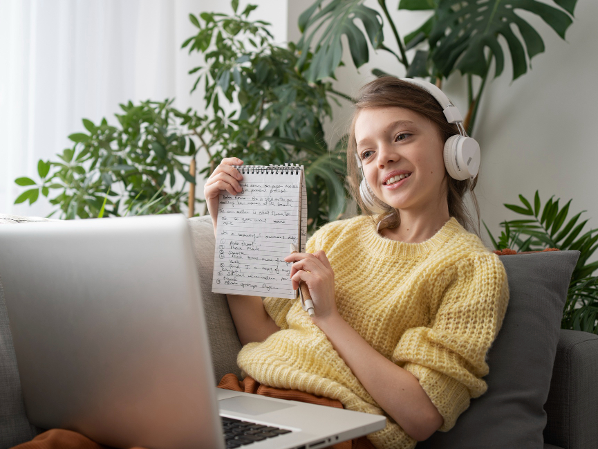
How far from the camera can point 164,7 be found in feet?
8.60

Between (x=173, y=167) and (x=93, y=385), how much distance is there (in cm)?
152

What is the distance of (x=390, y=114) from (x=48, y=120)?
1.69 meters

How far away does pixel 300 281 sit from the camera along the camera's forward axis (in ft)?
3.21

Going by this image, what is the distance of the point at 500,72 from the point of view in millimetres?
1870

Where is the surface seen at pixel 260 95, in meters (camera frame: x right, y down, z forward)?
(-0.16, -0.56, 2.27)

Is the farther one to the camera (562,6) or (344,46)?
(344,46)

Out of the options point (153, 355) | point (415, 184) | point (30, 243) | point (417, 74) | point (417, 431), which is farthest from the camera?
point (417, 74)

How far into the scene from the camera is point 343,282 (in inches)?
43.7

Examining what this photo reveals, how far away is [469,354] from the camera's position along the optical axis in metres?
0.88

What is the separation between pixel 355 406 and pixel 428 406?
0.12 metres

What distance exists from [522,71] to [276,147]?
0.95 metres

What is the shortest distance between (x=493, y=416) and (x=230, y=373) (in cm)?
50

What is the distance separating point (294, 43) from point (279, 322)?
1.79m

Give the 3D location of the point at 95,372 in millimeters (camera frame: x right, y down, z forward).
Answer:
(-245, 178, 637)

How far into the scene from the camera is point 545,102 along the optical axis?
2.00 metres

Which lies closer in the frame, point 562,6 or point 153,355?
point 153,355

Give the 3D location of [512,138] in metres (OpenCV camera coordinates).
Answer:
(0.86, -0.35, 2.10)

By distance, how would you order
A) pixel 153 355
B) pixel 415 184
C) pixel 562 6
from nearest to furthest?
pixel 153 355
pixel 415 184
pixel 562 6

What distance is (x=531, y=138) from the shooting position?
2.04m

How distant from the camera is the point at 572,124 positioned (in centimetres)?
192

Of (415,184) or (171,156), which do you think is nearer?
(415,184)

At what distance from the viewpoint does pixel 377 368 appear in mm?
907
